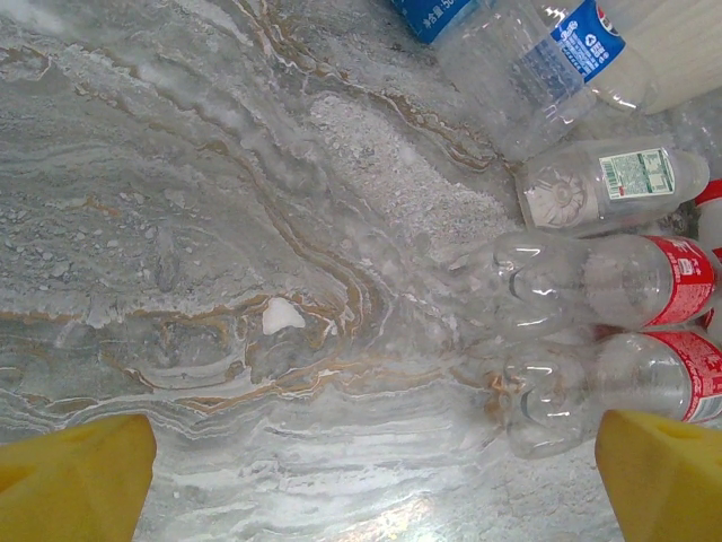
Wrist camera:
**Question:** Would panning the wrist camera slightly left bring the blue-capped bottle at (533, 62) nearer the image centre?
**Answer:** no

**Question:** Would a small rightward shift of the gripper, as seen by the wrist camera, take it toward or away from the blue-capped bottle at (533, 62)?
**Answer:** toward

